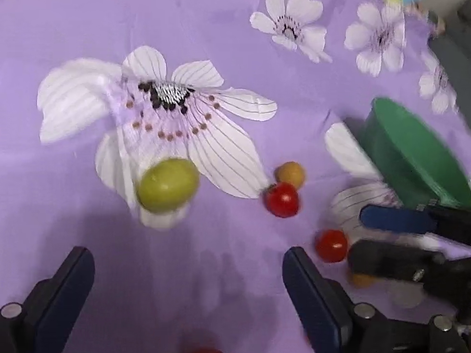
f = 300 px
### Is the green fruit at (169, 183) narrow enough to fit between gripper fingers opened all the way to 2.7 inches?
yes

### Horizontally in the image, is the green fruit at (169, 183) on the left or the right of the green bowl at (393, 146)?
left

